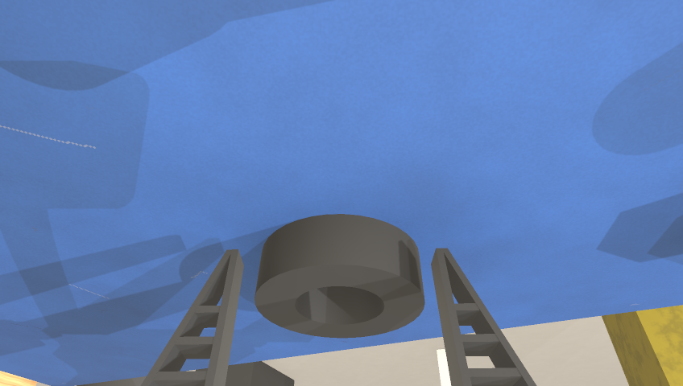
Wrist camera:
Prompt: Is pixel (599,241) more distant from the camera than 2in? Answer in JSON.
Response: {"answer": true}

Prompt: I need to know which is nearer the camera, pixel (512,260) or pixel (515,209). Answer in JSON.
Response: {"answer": "pixel (515,209)"}

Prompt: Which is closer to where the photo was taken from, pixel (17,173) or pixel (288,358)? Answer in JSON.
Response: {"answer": "pixel (17,173)"}

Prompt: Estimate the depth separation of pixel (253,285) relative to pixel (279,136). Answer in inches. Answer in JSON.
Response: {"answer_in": 2.6}

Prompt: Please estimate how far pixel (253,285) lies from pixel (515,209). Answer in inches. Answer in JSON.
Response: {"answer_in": 4.3}

